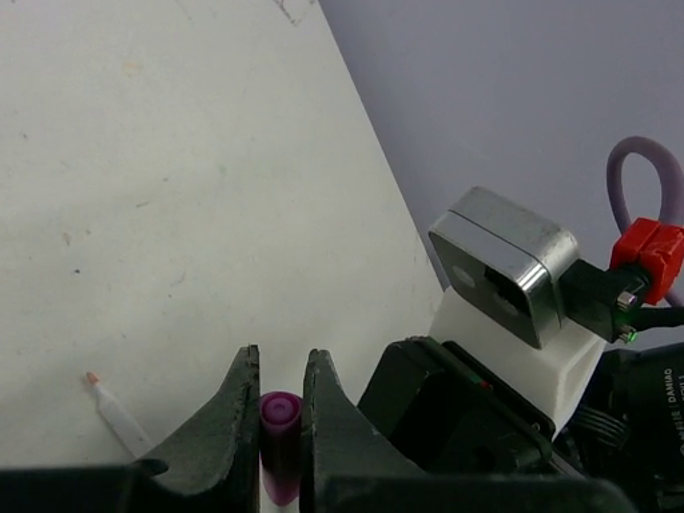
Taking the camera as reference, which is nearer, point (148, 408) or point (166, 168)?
point (148, 408)

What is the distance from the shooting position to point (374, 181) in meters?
0.642

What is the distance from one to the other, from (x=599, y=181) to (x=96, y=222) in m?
0.555

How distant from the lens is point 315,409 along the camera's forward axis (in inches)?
3.84

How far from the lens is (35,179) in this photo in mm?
300

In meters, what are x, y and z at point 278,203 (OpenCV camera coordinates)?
(-0.058, -0.048, 0.478)

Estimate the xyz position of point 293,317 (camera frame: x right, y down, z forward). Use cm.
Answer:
(-4.2, 5.3, 44.8)

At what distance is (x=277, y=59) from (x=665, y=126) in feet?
1.402

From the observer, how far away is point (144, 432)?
1.014 ft

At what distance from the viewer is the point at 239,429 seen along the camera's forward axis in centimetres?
8.8

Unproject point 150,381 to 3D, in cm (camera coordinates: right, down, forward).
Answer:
(-12.1, 7.9, 32.2)

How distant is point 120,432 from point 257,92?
33.3 centimetres

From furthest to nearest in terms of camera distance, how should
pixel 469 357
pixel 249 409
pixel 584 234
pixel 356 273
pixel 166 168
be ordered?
pixel 584 234
pixel 356 273
pixel 166 168
pixel 469 357
pixel 249 409

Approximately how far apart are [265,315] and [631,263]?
0.314 meters

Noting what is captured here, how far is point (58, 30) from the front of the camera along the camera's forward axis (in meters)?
0.341

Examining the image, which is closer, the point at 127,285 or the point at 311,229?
the point at 127,285

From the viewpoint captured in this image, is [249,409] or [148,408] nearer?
[249,409]

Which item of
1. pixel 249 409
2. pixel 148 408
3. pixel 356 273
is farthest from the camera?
pixel 356 273

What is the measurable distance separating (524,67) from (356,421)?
625 millimetres

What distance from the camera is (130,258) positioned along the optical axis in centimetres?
33.7

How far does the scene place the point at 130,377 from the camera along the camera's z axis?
1.022 ft

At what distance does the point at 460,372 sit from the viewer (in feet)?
0.588

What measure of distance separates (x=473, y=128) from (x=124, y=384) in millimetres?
527
